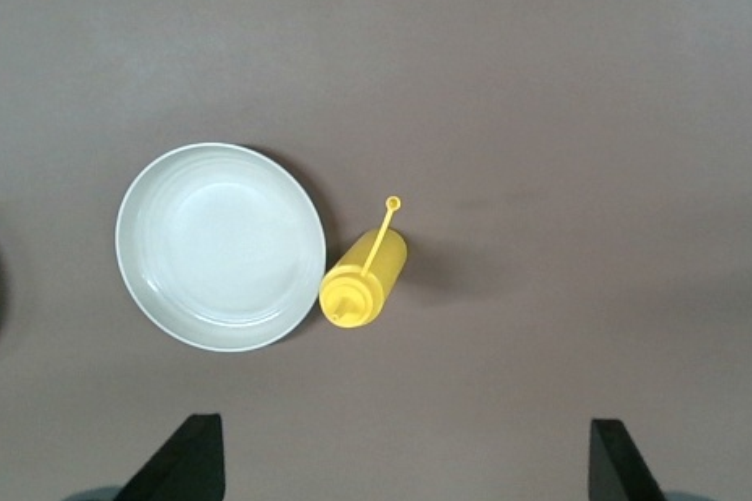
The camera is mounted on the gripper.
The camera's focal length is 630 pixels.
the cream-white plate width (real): 20 cm
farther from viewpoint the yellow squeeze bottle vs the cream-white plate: The cream-white plate
